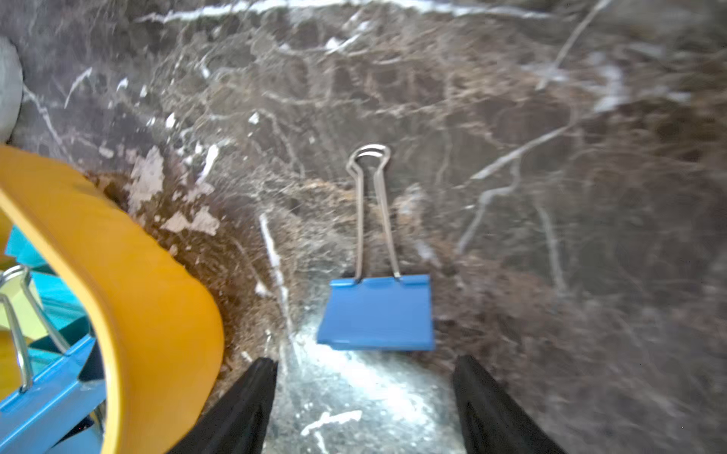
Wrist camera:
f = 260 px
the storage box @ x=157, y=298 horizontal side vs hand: Left.
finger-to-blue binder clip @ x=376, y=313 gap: 26 millimetres.
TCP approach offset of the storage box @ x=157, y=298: 32 millimetres.
